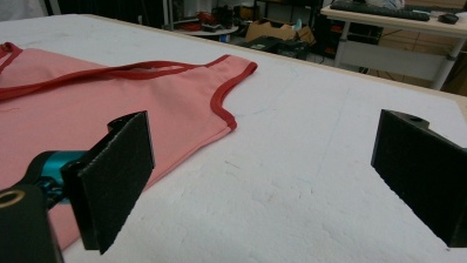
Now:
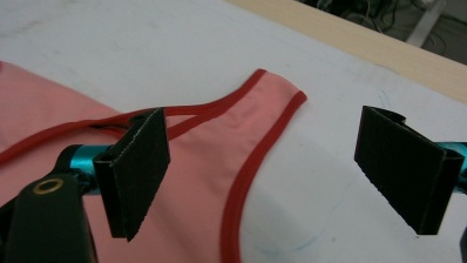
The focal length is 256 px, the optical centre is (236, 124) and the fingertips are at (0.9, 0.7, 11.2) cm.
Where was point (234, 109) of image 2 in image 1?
[212, 67]
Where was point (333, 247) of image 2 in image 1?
[275, 112]
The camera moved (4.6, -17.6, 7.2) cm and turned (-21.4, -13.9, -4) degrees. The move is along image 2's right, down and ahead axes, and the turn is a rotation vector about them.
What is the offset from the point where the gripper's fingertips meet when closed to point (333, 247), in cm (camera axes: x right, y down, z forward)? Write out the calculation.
In image 1: (275, 112)
Lens distortion: small
Corrected for the turn = (275, 112) rotated by (21.4, 13.9, 4) degrees = (355, 10)
Disparity in y = 10 − 247 = -237 px
Pixels from centre = 10 − 124 = -114 px
Depth = (focal length × move down − pixels from centre × move ahead) ÷ disparity = (256 × (-17.6) − (-114) × 7.2) ÷ (-237) = (-4505.6 − (-820.8)) ÷ (-237) = -3684.8 ÷ (-237) = 15.5 cm
Right of the camera = (x − centre x) × depth ÷ focal length = (333 − 236) × 15.5 ÷ 256 = 5.9 cm
Down from the camera = (y − centre y) × depth ÷ focal length = (247 − 124) × 15.5 ÷ 256 = 7.4 cm
From the fingertips = (right, down, depth) − fingertips = (5.9, 7.4, 15.5) − (0.9, 0.7, 11.2) = (5.0, 6.7, 4.3) cm
Is that point where the fingertips would close? no
